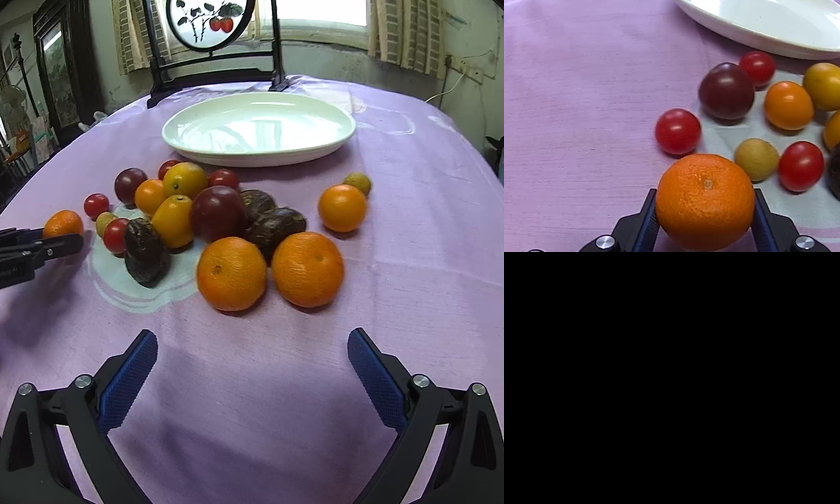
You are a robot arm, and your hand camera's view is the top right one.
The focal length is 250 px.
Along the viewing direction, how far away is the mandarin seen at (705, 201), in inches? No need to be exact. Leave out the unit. 4
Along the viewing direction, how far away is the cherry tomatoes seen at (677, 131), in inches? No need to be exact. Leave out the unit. 6
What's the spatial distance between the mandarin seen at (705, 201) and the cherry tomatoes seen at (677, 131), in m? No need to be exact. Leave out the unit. 0.06
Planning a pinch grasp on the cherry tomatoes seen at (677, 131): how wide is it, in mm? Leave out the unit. 28
